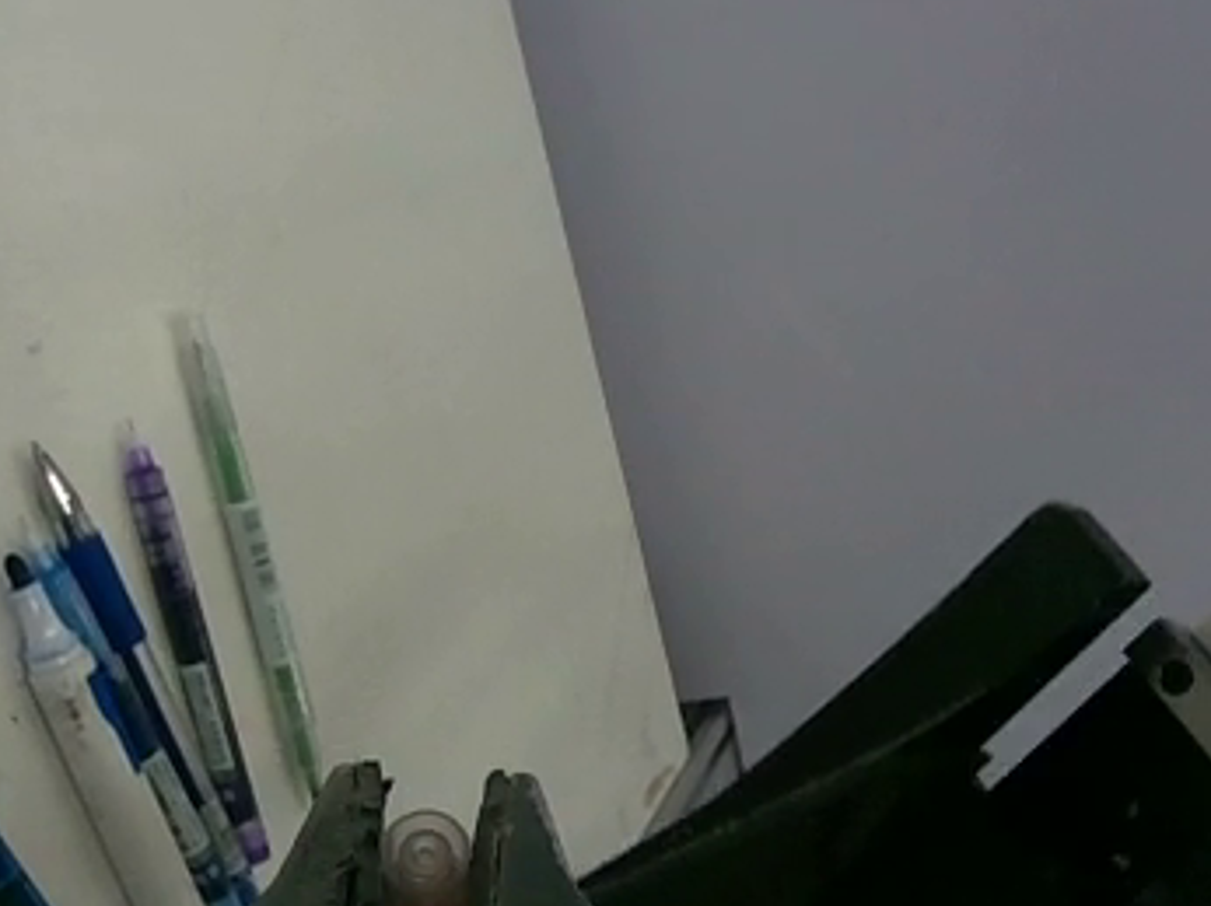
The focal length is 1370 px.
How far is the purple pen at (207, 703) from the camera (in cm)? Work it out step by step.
Physical size ≈ 11.9 cm
Edges: (131, 431), (252, 862)
Size in pixels = √((252 − 131)² + (862 − 431)²) = 448 px
Depth = focal length × physical size / size in pixels = 1370 × 11.9 / 448 = 36.4 cm
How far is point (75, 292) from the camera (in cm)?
34.2
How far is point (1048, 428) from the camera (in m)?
0.66
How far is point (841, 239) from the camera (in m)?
0.66
